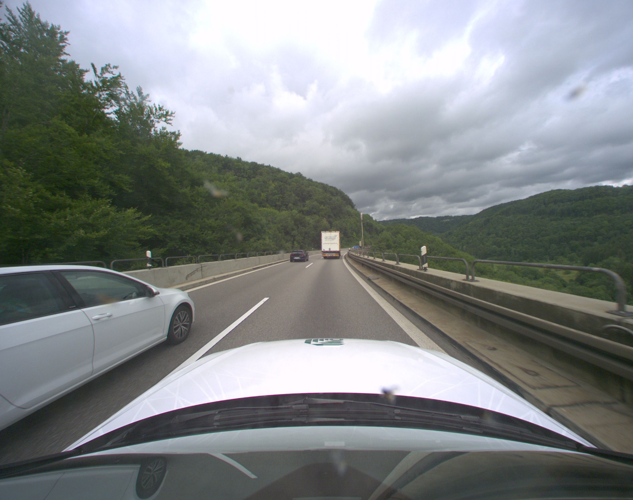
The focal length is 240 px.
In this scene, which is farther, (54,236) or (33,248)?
(33,248)

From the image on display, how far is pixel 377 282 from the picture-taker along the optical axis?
31.2 ft

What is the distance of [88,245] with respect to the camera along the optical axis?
8831 millimetres

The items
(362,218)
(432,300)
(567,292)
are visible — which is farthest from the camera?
(362,218)

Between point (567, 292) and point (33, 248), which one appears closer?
point (567, 292)

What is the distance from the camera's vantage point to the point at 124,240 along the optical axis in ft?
38.2

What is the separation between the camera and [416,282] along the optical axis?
6.46 metres

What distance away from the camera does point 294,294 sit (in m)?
7.94

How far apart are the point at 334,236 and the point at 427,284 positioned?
88.0 ft

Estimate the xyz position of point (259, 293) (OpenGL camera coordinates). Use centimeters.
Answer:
(-213, -154, -820)

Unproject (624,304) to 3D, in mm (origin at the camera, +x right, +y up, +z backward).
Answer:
(3045, -553, -2377)

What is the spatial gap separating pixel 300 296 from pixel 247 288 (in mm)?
2633

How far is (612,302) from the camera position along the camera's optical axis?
88.0 inches

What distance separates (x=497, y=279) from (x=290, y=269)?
46.5ft

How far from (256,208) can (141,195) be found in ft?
60.1

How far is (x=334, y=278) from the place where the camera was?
11954mm

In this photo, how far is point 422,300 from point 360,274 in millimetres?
7549

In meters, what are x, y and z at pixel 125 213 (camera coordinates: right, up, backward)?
(-8.59, 1.50, -10.39)

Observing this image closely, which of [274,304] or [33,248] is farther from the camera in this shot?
[33,248]

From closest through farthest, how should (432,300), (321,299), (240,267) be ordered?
(432,300) < (321,299) < (240,267)

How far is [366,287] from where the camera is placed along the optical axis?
9100 mm

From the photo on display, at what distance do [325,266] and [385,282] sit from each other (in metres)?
10.7

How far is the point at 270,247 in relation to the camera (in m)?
29.9
